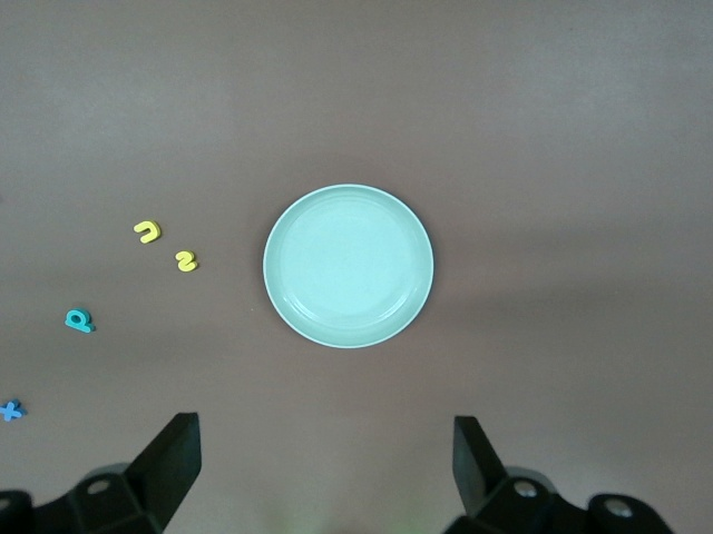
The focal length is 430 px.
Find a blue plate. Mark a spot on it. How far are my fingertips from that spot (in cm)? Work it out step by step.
Where the fingertips would meet: at (330, 425), depth ~ 16.4 cm
Blue plate: at (348, 261), depth ~ 52.2 cm
Forward = object depth - fingertip depth = 52.2 - 16.4 = 35.8 cm
Right of the fingertips ~ -0.3 cm
Down from the fingertips ~ -6.8 cm
Distance = sqrt(forward**2 + right**2 + down**2) = sqrt(35.8**2 + (-0.3)**2 + (-6.8)**2) = 36.4 cm
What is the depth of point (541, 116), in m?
0.489
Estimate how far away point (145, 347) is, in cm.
54.9
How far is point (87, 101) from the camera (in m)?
0.475
